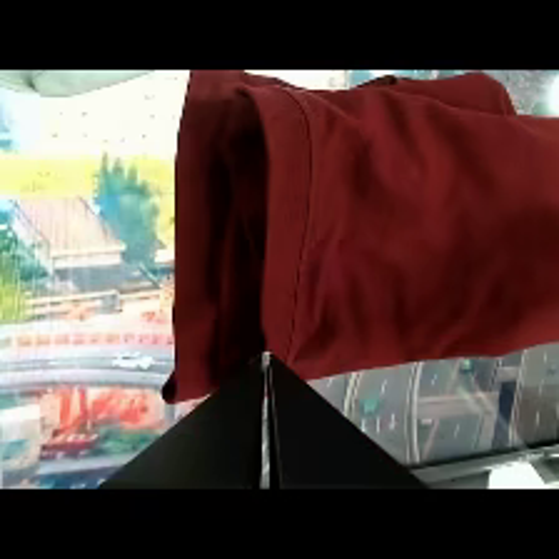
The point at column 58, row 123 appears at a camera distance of 28.7 centimeters.
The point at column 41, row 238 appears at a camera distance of 29.8 centimeters.
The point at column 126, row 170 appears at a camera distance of 30.4 centimeters.
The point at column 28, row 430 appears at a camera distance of 32.4 centimeters.
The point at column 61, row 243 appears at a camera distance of 30.2 centimeters.
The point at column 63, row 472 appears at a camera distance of 33.8 centimeters.
